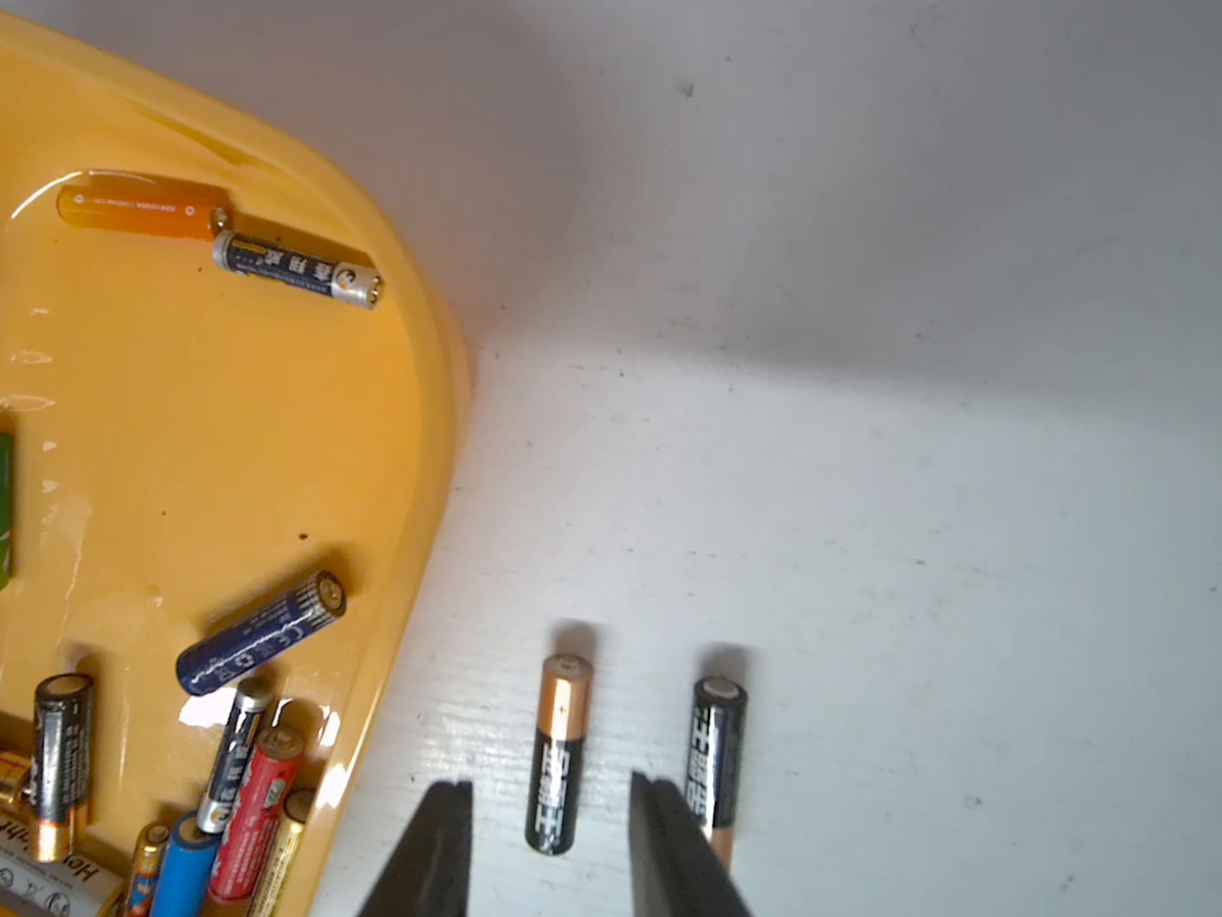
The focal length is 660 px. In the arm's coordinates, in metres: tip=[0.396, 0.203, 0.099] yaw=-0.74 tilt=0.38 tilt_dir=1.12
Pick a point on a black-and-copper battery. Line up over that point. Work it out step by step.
Black-and-copper battery: pixel (564, 670)
Going straight down, the gripper lands at: (578, 606)
Offset right in the image ≈ -0.003 m
Offset up in the image ≈ -0.013 m
Image right, in the arm's axes = (cos(yaw), sin(yaw)) = (cos(-0.74), sin(-0.74)) = (0.738, -0.674)
Image up, in the arm's axes = (-sin(yaw), cos(yaw)) = (0.674, 0.738)
Move = offset right · image right + offset up · image up = -0.003 · (0.738, -0.674) + (-0.013) · (0.674, 0.738) = (-0.011, -0.008) m
Goal = tip + move = (0.396, 0.203) + (-0.011, -0.008) = (0.385, 0.195) m
Length of the move = √((-0.011)² + (-0.008)²) = 0.014 m
Lined up already (within 0.02 m)? 0.014 < 0.02, so yes
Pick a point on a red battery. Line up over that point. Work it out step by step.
Red battery: pixel (277, 751)
Going straight down, the gripper lands at: (578, 606)
Offset right in the image ≈ -0.082 m
Offset up in the image ≈ -0.039 m
Image right, in the arm's axes = (cos(yaw), sin(yaw)) = (cos(-0.74), sin(-0.74)) = (0.738, -0.674)
Image up, in the arm's axes = (-sin(yaw), cos(yaw)) = (0.674, 0.738)
Move = offset right · image right + offset up · image up = -0.082 · (0.738, -0.674) + (-0.039) · (0.674, 0.738) = (-0.087, 0.026) m
Goal = tip + move = (0.396, 0.203) + (-0.087, 0.026) = (0.309, 0.229) m
Length of the move = √((-0.087)² + 0.026²) = 0.091 m
Lined up already (within 0.02 m)? 0.091 ≥ 0.02, so no
